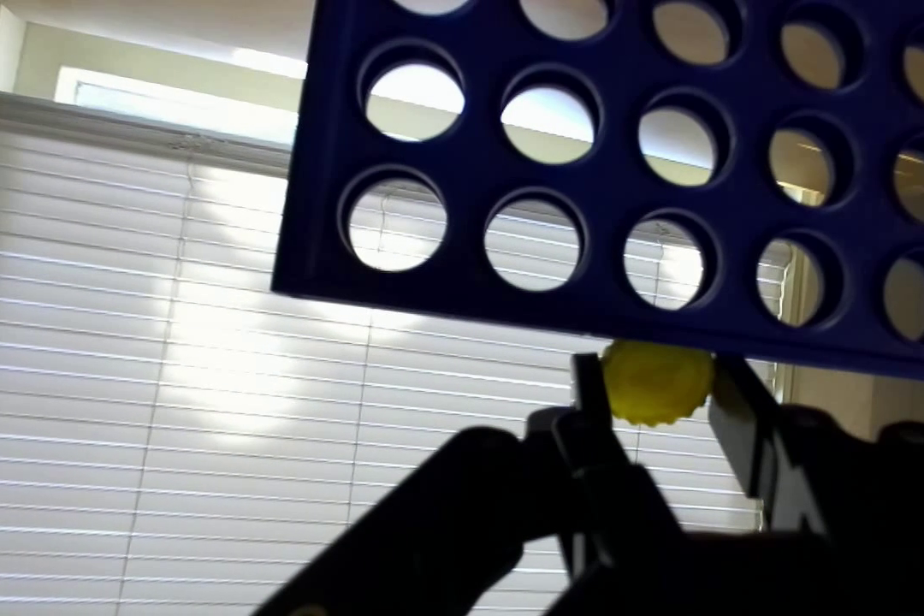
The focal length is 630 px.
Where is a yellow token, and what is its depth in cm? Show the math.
Location: (659, 375)
Opposite edges: (650, 425), (660, 345)
Apparent span = √((660 - 650)² + (425 - 345)²) = 81 px
Physical span ≈ 2.0 cm
Distance from the camera = focal length × physical span / apparent span = 630 × 2.0 / 81 = 15.6 cm
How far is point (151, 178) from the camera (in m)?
0.65
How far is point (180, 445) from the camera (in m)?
0.64
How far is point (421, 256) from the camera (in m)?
0.71
